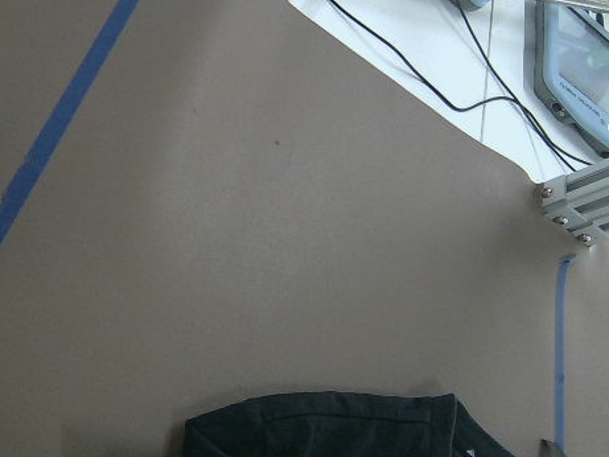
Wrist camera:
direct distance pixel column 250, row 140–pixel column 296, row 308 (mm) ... 106
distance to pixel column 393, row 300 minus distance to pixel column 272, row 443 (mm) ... 86
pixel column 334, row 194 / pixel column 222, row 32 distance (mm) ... 128
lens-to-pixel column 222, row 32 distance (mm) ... 391
